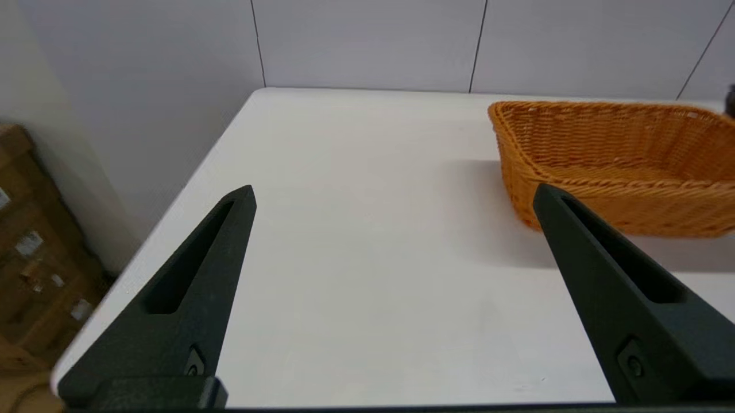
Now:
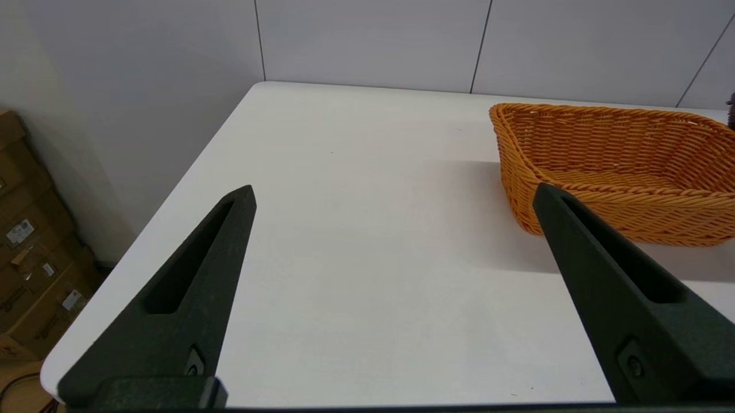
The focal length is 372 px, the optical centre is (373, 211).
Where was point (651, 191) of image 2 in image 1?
[651, 184]
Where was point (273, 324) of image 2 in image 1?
[277, 327]
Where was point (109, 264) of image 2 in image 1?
[116, 273]
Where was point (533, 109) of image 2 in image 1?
[531, 106]
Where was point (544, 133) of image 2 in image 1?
[543, 130]
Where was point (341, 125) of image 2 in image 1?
[341, 128]
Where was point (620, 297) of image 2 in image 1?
on the gripper
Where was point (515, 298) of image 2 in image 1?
[517, 295]
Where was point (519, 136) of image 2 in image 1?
[518, 134]
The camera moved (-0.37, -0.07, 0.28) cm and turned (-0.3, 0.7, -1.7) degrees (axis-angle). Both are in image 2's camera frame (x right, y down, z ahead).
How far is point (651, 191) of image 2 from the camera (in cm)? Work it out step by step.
Same point in image 1: (651, 184)
Lens distortion: small
With the camera's turn undone = (651, 184) rotated by (0.3, -0.7, 1.7) degrees = (645, 190)
Shift in x = 645 - 651 = -6 px, too small to triangulate
Depth ≈ 33.7 cm
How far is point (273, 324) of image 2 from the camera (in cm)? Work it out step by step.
Same point in image 1: (277, 327)
Lens distortion: small
With the camera's turn undone = (277, 327) rotated by (0.3, -0.7, 1.7) degrees = (269, 322)
Shift in x = 269 - 273 = -4 px, too small to triangulate
Depth ≈ 30.8 cm
